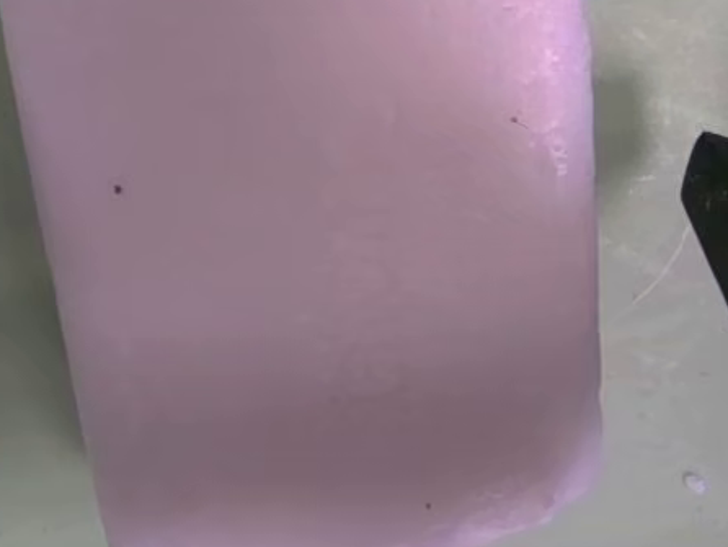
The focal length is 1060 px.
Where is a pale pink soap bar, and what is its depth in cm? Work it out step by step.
Location: (309, 204)
Edge pixels: (46, 245), (593, 169)
Size in the image = √((593 - 46)² + (245 - 169)²) = 552 px
Physical size ≈ 5.8 cm
Distance from the camera = focal length × physical size / size in the image = 1060 × 5.8 / 552 = 11.1 cm
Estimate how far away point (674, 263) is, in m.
0.14
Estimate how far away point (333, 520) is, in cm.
12.0
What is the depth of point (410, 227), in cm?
11.0
